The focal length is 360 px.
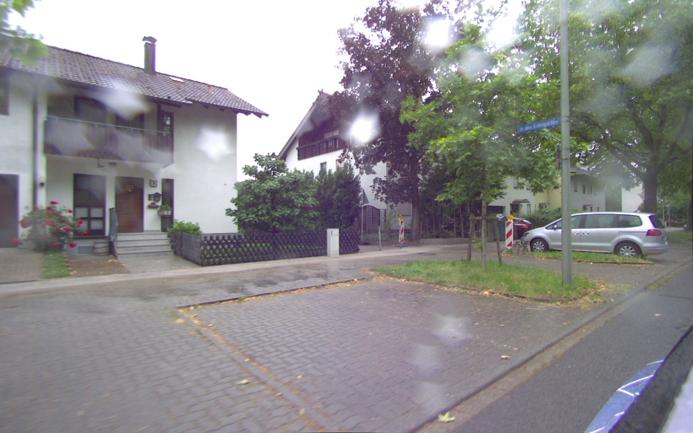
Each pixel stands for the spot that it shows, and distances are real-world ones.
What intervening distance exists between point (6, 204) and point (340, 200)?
14557 millimetres

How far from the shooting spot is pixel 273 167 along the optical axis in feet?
44.7

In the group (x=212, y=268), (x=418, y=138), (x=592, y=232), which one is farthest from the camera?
(x=592, y=232)

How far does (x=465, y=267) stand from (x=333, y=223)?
14647mm

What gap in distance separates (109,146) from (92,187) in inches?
78.8

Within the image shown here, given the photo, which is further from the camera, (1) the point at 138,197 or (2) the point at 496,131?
(1) the point at 138,197

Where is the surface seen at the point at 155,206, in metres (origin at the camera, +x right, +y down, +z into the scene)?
(-7.36, -0.22, 14.16)

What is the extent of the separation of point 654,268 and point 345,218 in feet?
46.3

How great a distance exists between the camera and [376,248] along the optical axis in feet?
52.3

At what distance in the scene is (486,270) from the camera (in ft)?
26.9

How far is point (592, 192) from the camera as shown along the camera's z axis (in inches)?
1873

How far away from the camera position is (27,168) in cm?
1088

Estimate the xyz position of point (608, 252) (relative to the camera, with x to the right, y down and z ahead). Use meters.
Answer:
(9.08, 1.32, 12.19)

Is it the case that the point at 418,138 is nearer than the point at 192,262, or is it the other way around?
the point at 418,138

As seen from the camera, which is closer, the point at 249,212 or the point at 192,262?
the point at 192,262

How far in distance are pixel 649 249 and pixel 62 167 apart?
2028 centimetres

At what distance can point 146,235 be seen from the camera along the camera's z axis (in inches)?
509

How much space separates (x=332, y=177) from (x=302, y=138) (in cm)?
962

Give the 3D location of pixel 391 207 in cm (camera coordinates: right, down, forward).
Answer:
(319, -31, 2282)

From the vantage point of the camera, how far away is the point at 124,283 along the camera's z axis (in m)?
7.71

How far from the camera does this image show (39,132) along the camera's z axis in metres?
11.1

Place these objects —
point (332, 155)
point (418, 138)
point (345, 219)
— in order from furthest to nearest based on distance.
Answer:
point (332, 155) > point (345, 219) > point (418, 138)

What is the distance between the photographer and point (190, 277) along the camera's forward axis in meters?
8.42
